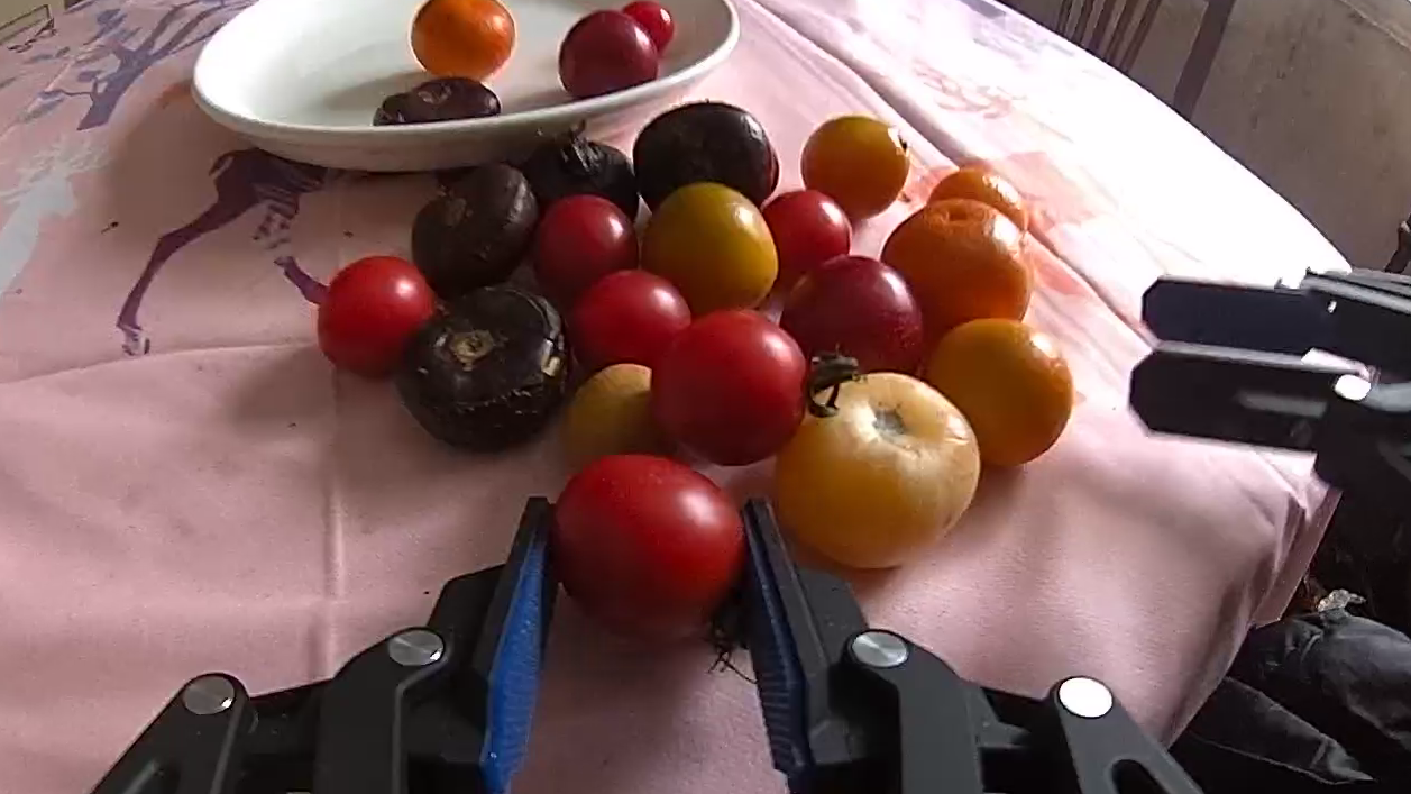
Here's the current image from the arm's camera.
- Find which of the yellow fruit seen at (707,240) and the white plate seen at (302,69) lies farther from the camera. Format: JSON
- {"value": "white plate"}
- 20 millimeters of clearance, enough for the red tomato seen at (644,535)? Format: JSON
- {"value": false}
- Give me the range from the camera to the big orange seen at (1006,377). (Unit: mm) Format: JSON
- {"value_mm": 142}
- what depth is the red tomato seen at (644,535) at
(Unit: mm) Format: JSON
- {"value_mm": 103}
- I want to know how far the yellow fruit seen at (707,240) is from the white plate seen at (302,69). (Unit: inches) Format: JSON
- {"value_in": 9.9}
